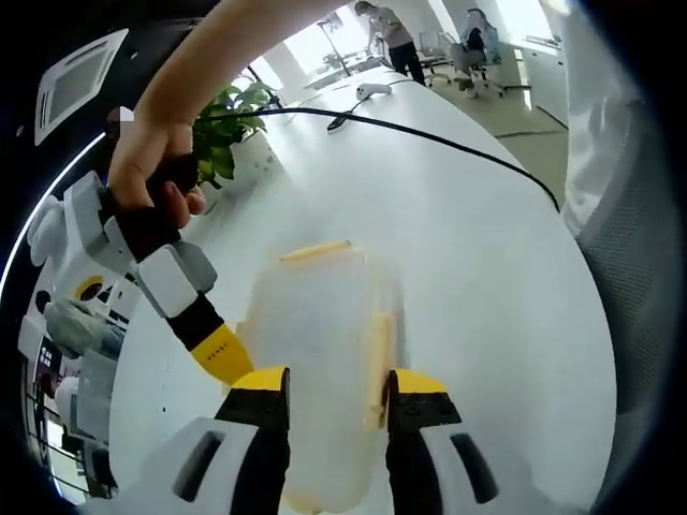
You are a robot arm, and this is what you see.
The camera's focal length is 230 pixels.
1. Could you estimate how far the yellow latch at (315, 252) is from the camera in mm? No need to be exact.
~284 mm.
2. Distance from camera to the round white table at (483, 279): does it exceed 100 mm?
Yes.
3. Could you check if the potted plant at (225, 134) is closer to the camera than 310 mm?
No.
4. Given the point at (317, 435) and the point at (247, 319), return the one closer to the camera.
The point at (317, 435).
